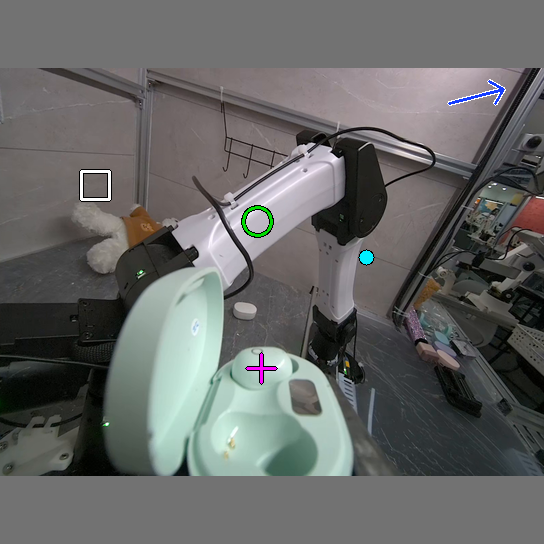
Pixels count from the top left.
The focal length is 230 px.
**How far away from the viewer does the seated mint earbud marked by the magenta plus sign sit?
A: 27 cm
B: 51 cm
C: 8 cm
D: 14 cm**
C

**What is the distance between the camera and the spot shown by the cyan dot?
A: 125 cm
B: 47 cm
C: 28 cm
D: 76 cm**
D

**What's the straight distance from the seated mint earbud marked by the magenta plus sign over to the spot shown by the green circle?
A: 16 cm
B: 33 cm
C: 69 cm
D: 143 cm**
A

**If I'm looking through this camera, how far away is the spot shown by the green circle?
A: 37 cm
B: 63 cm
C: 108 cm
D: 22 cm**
D

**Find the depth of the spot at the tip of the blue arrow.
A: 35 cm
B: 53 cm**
B

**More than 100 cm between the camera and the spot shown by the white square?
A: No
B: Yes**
A

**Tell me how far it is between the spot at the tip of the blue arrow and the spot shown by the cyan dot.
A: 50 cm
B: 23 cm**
A

